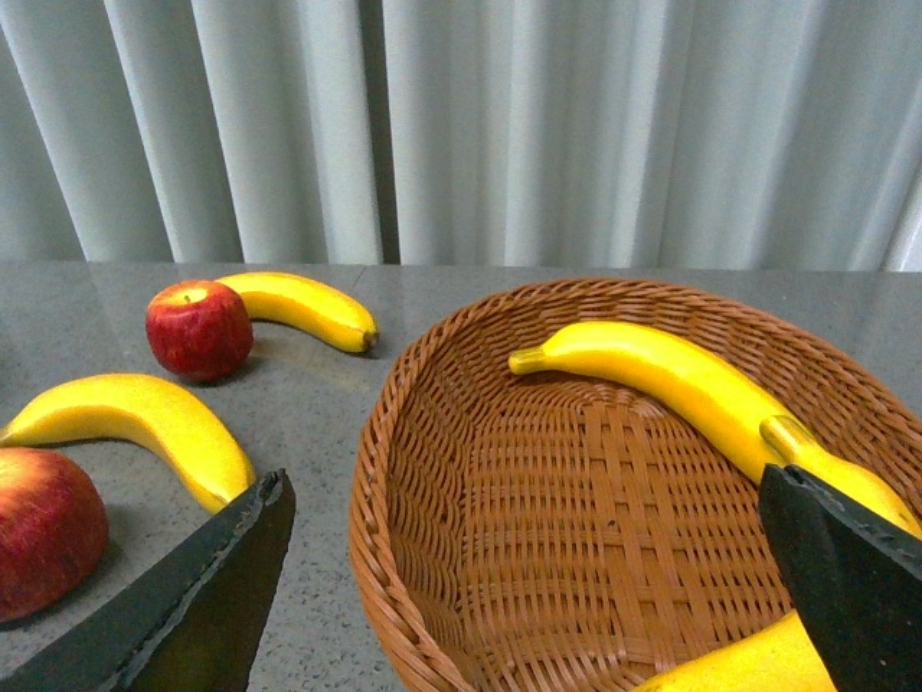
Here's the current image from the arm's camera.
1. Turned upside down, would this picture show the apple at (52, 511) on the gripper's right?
yes
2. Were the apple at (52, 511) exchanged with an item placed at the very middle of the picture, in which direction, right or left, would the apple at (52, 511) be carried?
right
